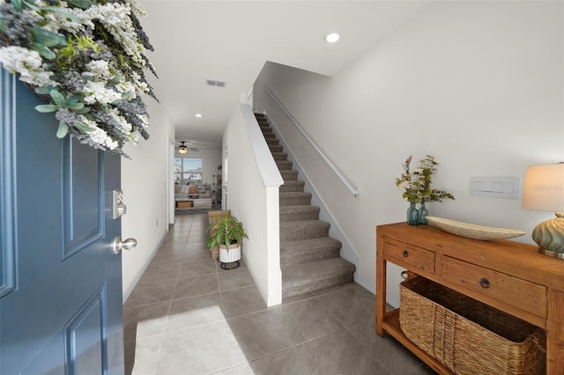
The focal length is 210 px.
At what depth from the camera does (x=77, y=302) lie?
640mm

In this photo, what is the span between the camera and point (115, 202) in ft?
3.05

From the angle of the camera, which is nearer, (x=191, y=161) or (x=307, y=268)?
(x=307, y=268)

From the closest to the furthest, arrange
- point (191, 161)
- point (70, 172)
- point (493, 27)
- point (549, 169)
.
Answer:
point (70, 172) < point (549, 169) < point (493, 27) < point (191, 161)

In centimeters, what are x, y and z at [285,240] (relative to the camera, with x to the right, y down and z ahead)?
(5, 67, 264)

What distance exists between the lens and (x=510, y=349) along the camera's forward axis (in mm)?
958

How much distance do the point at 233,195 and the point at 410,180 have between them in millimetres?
2873

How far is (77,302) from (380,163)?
86.1 inches

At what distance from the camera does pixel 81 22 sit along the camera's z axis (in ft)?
1.65

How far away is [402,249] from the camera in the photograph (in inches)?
55.1

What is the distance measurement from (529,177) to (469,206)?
0.49m

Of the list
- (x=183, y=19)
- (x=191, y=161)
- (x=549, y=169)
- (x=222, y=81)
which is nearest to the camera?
(x=549, y=169)

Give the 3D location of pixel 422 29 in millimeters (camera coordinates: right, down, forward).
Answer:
(1100, -1238, 1648)

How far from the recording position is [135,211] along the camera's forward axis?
2.32 m

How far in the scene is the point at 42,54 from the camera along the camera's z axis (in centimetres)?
41

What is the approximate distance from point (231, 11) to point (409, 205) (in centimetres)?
208

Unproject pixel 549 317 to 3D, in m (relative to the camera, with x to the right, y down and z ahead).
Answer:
(1.03, 0.50, 0.81)

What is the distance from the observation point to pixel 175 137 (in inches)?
264

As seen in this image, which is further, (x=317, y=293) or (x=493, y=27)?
(x=317, y=293)

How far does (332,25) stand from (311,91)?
57.5 inches

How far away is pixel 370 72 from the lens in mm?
2121

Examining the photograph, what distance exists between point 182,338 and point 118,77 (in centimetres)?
176

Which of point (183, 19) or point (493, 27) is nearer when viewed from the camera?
point (493, 27)
